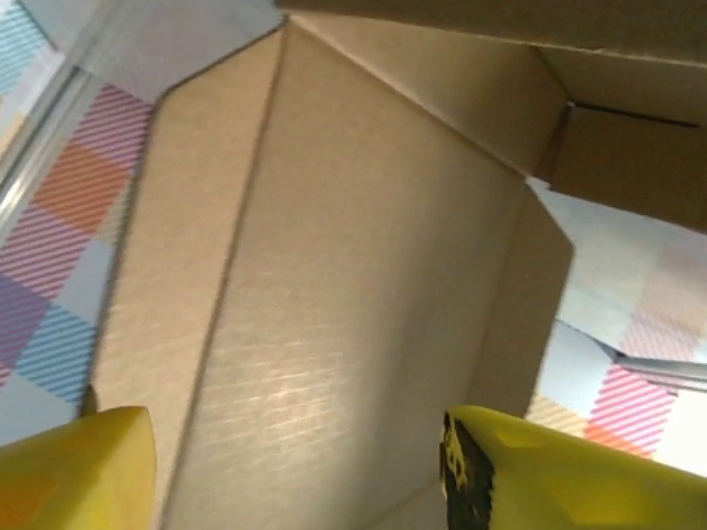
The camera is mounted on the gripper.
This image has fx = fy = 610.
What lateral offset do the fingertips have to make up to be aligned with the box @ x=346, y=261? right by 0.014 m
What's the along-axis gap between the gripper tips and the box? 0.070 m
